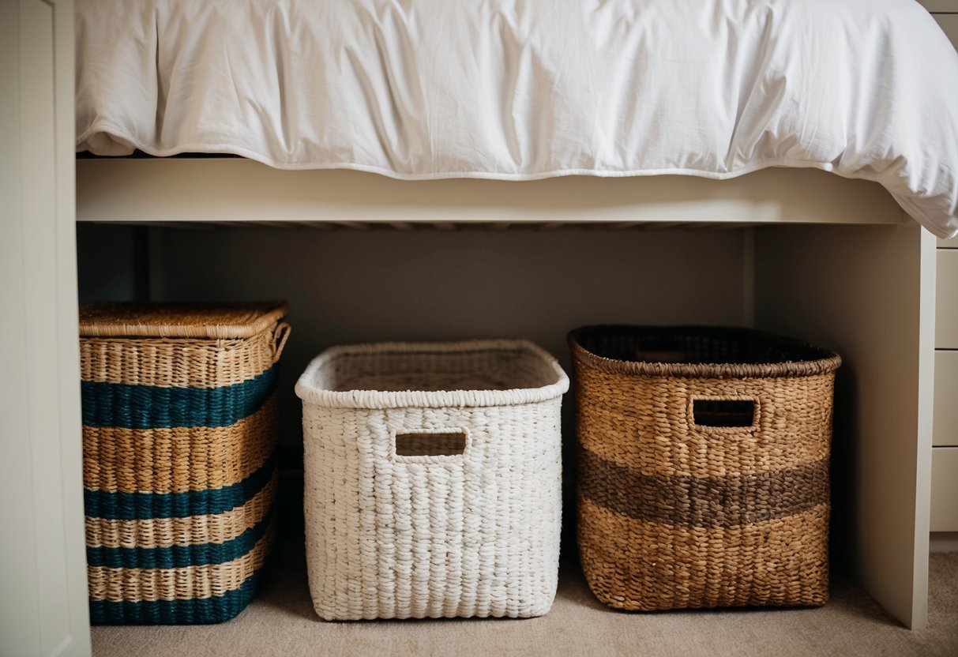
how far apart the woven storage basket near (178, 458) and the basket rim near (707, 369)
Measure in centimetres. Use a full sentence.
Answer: The vector from the woven storage basket near (178, 458) to the basket rim near (707, 369) has a length of 75.4 cm.
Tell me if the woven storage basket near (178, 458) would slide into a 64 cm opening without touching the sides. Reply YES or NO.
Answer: YES
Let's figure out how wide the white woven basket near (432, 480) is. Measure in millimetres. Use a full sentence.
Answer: Width-wise, the white woven basket near (432, 480) comes in at 387 mm.
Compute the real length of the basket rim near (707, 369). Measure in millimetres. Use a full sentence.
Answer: The physical length of the basket rim near (707, 369) comes to roughly 388 mm.
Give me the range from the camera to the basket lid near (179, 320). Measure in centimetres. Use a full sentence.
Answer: The z-distance from the camera to the basket lid near (179, 320) is 152.3 cm.
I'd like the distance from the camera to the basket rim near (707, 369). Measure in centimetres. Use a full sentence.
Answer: The basket rim near (707, 369) sits 149.3 cm from the camera.
